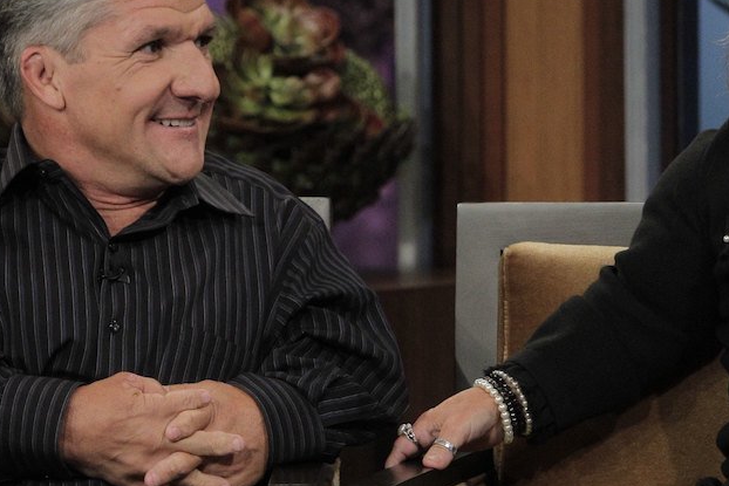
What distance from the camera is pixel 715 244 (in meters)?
5.31

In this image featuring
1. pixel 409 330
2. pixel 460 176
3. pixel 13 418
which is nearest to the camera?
pixel 13 418

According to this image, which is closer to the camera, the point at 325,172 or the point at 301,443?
the point at 301,443

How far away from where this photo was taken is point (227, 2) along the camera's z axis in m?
8.07

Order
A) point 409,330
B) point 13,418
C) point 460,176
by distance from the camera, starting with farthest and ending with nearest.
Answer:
point 460,176 > point 409,330 > point 13,418

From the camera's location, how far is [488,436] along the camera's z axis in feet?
17.2

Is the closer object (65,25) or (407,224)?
(65,25)

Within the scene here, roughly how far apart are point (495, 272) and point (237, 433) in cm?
109

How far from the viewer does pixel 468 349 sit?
5919mm

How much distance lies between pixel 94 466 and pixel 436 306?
111 inches

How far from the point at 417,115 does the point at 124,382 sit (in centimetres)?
455

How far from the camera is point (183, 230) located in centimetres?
528

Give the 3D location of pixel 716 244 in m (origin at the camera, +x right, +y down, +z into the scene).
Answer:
(0.44, 0.00, 5.30)

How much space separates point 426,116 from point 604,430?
4.02 m

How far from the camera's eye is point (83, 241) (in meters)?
5.22

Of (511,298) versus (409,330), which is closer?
(511,298)

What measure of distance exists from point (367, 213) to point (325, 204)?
3.51 m

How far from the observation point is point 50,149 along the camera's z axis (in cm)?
532

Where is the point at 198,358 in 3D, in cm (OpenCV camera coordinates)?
(-20, 14, 517)

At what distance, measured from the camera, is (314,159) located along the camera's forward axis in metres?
8.09

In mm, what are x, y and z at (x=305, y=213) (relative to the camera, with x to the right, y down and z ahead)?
(-76, -37, 5448)

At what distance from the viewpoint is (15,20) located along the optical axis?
5.31m

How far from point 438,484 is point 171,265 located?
42cm
